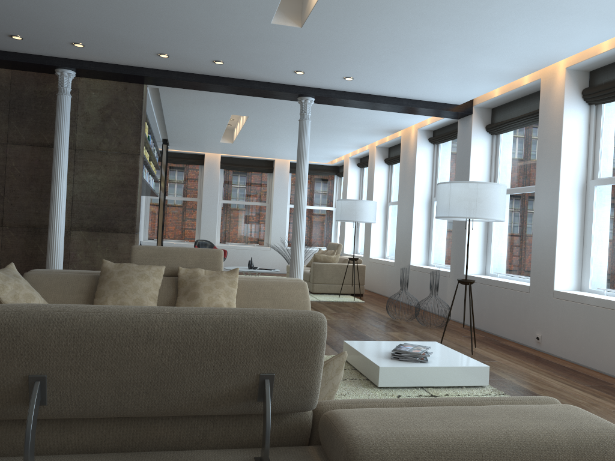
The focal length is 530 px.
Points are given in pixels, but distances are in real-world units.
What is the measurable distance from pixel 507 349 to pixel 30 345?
213 inches

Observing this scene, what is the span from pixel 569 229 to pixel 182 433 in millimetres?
5288

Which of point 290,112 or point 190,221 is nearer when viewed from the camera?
point 290,112

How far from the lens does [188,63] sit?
241 inches

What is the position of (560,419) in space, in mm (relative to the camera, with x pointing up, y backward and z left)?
(-480, -1355, -644)

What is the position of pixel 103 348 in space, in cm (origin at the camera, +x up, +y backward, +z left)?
(-26, -117, 45)

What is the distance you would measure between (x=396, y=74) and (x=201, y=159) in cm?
861

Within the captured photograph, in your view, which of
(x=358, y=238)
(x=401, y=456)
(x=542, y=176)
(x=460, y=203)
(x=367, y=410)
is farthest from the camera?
(x=358, y=238)

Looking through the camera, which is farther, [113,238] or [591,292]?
[113,238]

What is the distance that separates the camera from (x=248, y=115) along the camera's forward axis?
8.74 metres

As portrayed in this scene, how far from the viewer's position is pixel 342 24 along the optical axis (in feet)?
15.5

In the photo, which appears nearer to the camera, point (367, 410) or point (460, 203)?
point (367, 410)

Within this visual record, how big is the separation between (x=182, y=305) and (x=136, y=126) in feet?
10.9

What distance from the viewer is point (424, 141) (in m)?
9.13

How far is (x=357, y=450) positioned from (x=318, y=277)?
853 centimetres

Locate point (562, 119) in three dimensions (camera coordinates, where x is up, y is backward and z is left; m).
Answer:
(1.16, -5.57, -2.67)

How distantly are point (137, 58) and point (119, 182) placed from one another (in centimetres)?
157

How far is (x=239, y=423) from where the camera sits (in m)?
1.33

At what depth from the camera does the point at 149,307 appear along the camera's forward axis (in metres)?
1.23

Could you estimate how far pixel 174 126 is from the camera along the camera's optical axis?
33.2ft

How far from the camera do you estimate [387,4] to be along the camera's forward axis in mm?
4268

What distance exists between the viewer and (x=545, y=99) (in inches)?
231

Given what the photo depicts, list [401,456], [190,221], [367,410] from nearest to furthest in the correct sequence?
[401,456] → [367,410] → [190,221]
